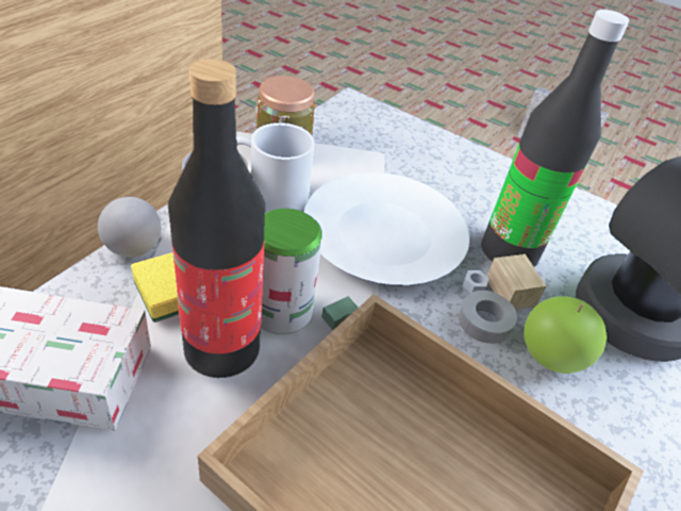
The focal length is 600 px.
Prompt: Which object has the greater depth, the bottle at (217,233) or the mug at (281,172)?
Response: mug

Prompt: Which is nearer in depth, the spot at (109,25) or the spot at (270,492)?
Response: spot at (270,492)

Prompt: Check whether the distance from the camera to the spot at (319,281) is below 40 centimeters.
Response: no

Prompt: Nearer to camera: the spot at (50,349), or the plate at (388,228)?
Response: spot at (50,349)

Prompt: What's the camera depth reading for the spot at (192,394)? Answer in cm.
Response: 55.8

Prompt: How far does the spot at (530,428) lie from the point of view of this shot? Answer in cm.
Response: 55.9

